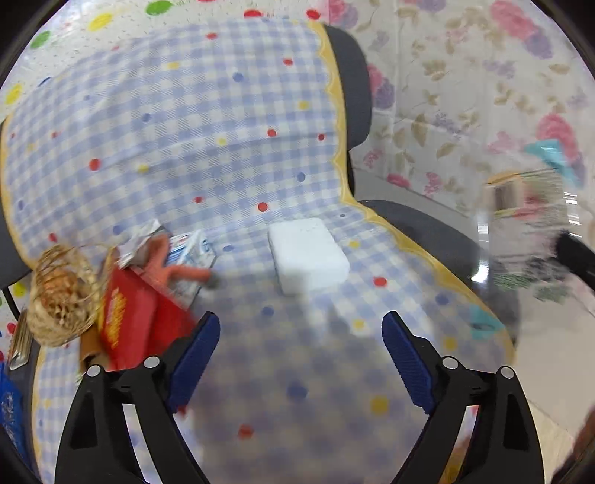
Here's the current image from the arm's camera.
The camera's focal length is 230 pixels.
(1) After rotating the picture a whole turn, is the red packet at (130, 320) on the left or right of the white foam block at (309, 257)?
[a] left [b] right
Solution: [a]
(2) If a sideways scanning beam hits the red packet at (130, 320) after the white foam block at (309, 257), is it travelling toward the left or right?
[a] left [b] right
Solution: [a]
